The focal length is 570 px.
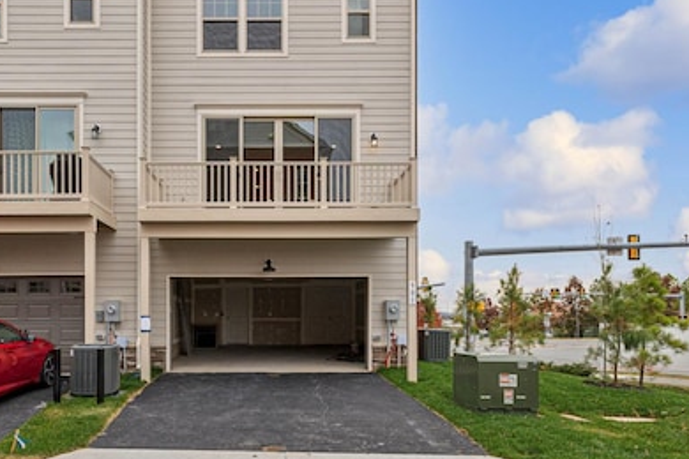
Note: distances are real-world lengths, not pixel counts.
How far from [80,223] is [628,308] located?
1161 cm

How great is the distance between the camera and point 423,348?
14.6 m

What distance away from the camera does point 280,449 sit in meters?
6.71

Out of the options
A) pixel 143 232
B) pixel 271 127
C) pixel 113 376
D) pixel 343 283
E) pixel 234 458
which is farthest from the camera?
pixel 343 283

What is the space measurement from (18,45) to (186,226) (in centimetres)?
551

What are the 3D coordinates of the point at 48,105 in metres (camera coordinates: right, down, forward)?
(-6.32, -2.68, 11.40)

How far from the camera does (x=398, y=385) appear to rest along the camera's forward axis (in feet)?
35.5

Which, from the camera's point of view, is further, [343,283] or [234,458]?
[343,283]

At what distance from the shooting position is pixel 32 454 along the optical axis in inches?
234

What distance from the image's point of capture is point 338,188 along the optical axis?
39.4ft

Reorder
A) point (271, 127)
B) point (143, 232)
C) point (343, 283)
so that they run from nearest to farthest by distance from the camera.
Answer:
point (143, 232) → point (271, 127) → point (343, 283)

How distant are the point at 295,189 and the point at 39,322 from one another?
6.16m

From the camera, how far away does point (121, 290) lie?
450 inches

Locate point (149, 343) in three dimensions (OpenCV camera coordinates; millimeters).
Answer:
(-3888, 2273, 10813)

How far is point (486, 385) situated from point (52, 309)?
28.6ft

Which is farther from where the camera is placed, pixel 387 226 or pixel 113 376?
pixel 387 226

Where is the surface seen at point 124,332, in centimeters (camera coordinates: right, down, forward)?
(-464, 219, 1139)

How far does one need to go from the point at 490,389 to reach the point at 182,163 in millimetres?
6693

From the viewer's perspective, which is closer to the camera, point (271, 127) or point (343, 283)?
point (271, 127)

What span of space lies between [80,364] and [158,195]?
3897mm

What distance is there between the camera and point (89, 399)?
842 cm

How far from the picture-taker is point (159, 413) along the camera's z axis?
8.03 meters

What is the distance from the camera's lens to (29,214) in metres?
9.35
